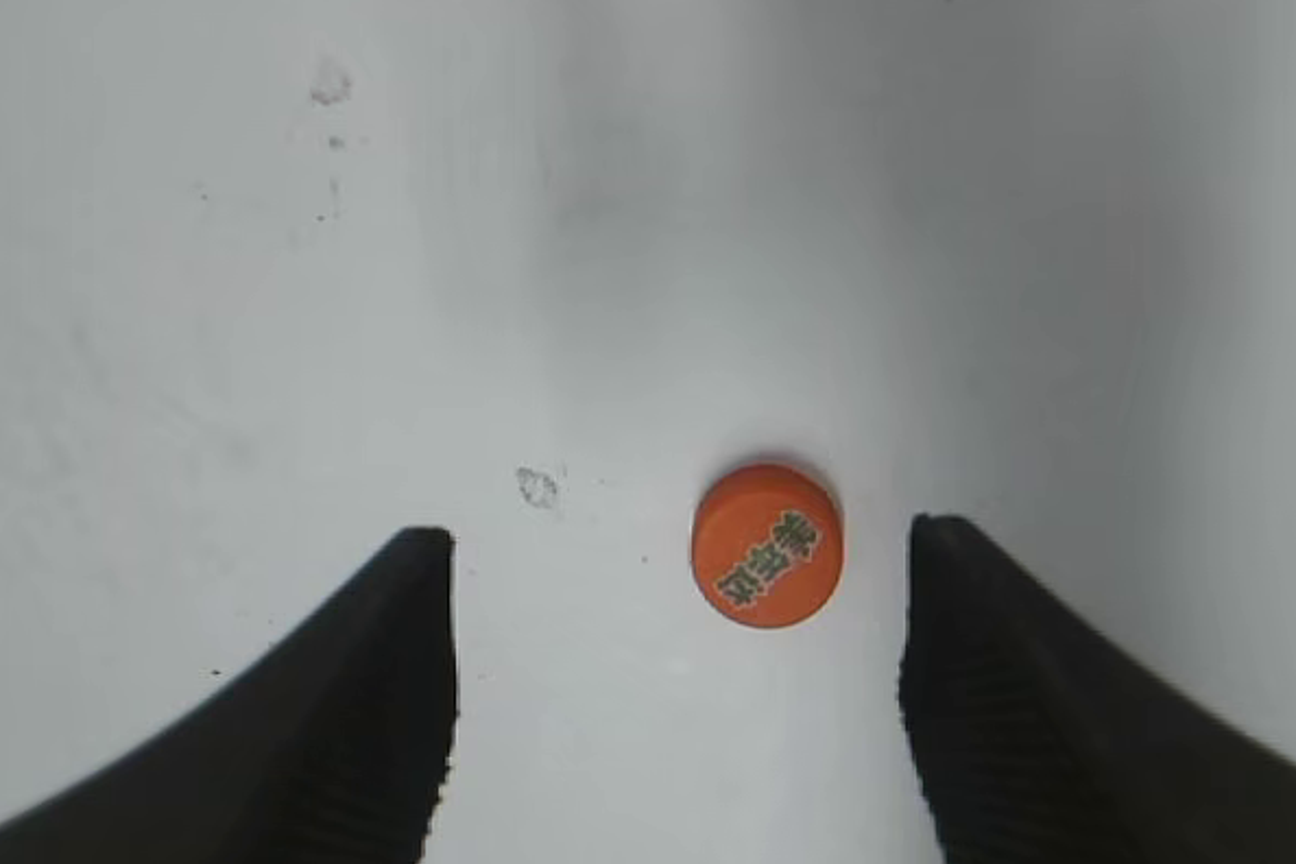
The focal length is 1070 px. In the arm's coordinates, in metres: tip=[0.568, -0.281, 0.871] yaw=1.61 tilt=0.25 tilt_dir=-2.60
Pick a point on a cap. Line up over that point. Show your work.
Cap: at (764, 546)
Spot straight below the gripper: (728, 421)
Gap right in the image ≈ 0.007 m
Gap up in the image ≈ -0.021 m
Image right, in the arm's axes = (cos(yaw), sin(yaw)) = (cos(1.61), sin(1.61)) = (-0.039, 0.999)
Image up, in the arm's axes = (-sin(yaw), cos(yaw)) = (-0.999, -0.039)
Move = gap right · image right + gap up · image up = 0.007 · (-0.039, 0.999) + (-0.021) · (-0.999, -0.039) = (0.021, 0.008) m
Goal = tip + move = (0.568, -0.281) + (0.021, 0.008) = (0.589, -0.273) m
Distance to move = √(0.021² + 0.008²) = 0.022 m
Lined up already (within 0.02 m)? 0.022 ≥ 0.02, so no
